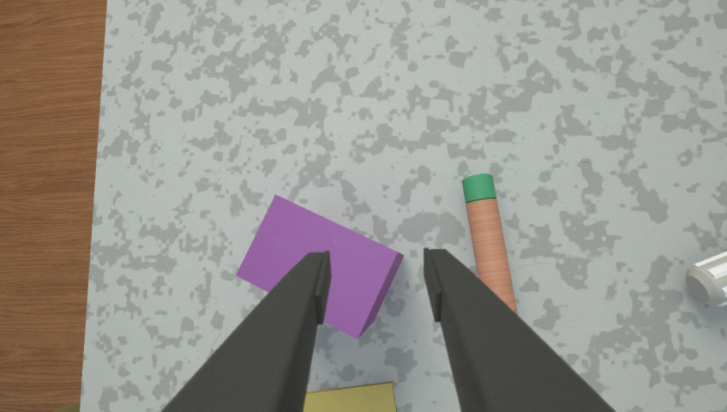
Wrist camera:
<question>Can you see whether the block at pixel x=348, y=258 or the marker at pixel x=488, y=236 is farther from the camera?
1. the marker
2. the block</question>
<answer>1</answer>
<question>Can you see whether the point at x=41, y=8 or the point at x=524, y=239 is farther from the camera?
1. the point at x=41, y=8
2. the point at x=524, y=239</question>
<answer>1</answer>
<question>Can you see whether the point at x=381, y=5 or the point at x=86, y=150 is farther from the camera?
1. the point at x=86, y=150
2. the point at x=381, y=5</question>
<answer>1</answer>
